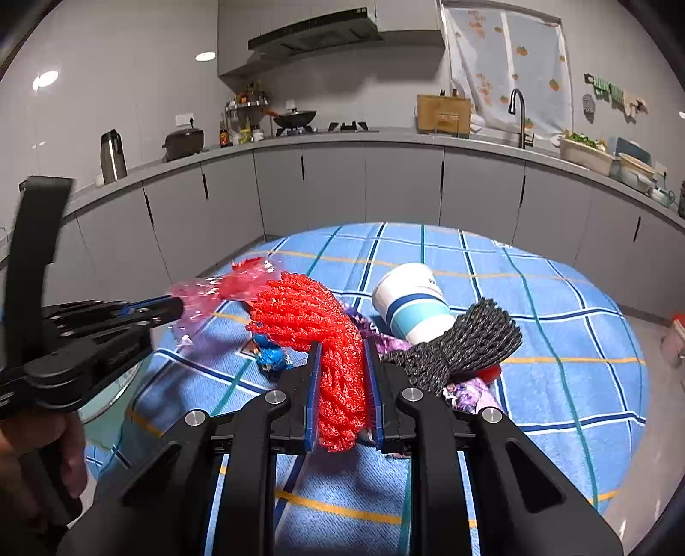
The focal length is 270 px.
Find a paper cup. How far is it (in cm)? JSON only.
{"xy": [407, 298], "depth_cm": 23.3}
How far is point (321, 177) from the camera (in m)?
1.498
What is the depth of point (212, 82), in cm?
155.9
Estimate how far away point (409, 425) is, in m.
0.066
